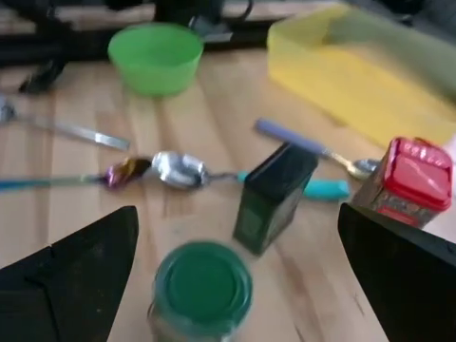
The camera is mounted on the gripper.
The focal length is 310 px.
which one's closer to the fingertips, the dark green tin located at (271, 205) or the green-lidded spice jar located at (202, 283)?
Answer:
The green-lidded spice jar
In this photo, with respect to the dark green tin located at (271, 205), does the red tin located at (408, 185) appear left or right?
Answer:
Right
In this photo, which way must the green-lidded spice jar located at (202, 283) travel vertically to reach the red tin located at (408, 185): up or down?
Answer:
Up
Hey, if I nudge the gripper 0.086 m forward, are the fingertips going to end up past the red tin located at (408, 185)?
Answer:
Nope
